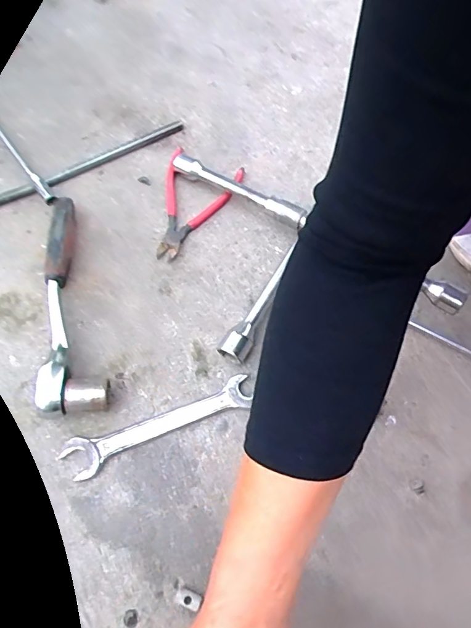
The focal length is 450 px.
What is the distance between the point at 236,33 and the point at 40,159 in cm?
33.6

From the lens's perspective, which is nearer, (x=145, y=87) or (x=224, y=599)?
(x=224, y=599)

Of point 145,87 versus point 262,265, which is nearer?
point 262,265

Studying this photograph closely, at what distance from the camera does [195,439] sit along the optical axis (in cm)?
42.6

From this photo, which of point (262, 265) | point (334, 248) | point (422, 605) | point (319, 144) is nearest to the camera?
point (334, 248)

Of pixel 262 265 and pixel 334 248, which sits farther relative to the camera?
pixel 262 265

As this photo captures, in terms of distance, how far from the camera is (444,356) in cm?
45.9

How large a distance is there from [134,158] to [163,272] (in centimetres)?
15.8

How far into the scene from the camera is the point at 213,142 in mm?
550

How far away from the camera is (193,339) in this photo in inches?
18.18

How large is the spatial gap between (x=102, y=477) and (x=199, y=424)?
10.1 centimetres

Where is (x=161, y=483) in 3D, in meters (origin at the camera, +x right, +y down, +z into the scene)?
(-0.069, 0.156, 0.411)

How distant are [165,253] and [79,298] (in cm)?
10.3

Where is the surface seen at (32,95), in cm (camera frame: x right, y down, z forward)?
(-25.6, -27.6, 56.4)

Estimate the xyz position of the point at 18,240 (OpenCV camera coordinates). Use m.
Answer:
(-0.242, -0.082, 0.498)

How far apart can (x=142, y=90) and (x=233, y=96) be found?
119 millimetres

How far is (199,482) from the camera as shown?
0.413 metres

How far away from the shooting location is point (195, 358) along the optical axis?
1.493 ft

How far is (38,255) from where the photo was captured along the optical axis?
0.494 m

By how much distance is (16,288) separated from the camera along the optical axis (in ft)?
1.566

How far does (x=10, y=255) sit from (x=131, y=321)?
6.25 inches

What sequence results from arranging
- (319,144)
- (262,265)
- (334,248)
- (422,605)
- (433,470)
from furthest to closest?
(319,144) > (262,265) > (433,470) > (422,605) > (334,248)

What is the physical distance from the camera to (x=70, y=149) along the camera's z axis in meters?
0.547
